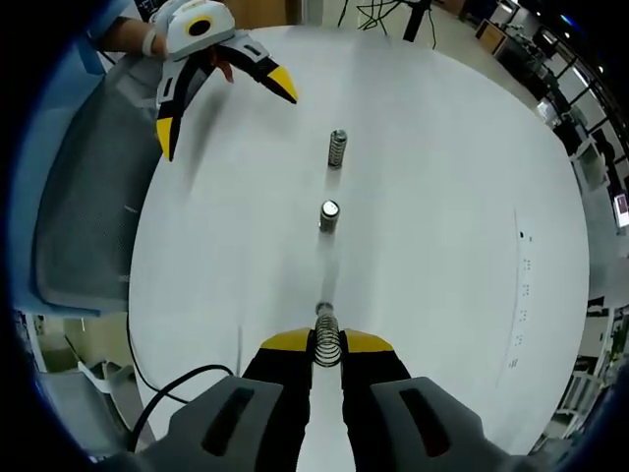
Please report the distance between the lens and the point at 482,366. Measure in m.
Roughly 0.189 m from the viewpoint.

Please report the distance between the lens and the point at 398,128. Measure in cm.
The depth is 24.3 cm.

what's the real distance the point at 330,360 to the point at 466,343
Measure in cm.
Around 21.5 cm.

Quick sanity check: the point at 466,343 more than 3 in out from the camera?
yes

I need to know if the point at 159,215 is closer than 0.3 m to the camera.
yes

